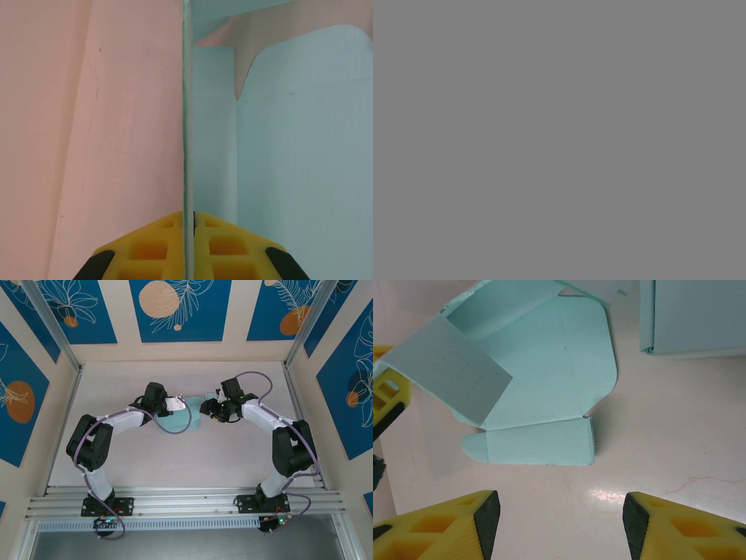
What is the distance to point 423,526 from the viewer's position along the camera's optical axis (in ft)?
0.22

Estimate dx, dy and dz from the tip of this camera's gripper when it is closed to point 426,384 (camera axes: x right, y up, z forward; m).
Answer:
(-0.071, 0.052, 0.027)

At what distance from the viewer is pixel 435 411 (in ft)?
1.18

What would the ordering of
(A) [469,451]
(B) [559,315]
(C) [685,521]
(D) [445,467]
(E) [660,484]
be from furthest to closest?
(D) [445,467], (A) [469,451], (B) [559,315], (E) [660,484], (C) [685,521]

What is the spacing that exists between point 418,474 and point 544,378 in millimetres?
394

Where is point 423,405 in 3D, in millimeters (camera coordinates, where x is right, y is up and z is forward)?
(-227, 25, 382)

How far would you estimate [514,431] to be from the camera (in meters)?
0.25

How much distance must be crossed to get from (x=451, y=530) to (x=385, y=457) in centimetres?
67.2

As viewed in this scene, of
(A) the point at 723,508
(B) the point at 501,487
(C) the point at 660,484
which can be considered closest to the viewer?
(A) the point at 723,508

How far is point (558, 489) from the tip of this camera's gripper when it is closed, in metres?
0.14

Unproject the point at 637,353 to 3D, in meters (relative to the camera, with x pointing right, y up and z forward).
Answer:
(0.054, 0.045, 0.156)

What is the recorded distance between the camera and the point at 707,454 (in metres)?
0.14

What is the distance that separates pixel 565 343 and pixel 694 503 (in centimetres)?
15.2

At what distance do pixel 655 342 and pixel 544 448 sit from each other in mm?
148

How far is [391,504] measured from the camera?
63.9 centimetres

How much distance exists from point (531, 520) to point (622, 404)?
176mm

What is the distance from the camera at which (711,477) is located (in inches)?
5.62

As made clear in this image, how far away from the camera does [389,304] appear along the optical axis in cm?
38.8

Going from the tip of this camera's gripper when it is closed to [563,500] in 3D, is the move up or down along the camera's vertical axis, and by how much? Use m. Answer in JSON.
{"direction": "down", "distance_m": 0.045}

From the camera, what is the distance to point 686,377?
5.56 inches

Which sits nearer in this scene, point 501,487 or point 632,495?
point 632,495

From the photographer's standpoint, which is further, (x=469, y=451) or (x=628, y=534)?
(x=469, y=451)

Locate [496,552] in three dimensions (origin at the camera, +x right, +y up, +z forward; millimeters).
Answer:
(-88, -189, 326)

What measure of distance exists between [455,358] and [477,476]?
0.23 meters

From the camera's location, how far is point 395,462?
54.2 centimetres

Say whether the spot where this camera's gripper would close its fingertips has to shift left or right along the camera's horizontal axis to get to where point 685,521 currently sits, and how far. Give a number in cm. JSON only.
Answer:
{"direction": "right", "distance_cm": 3.8}
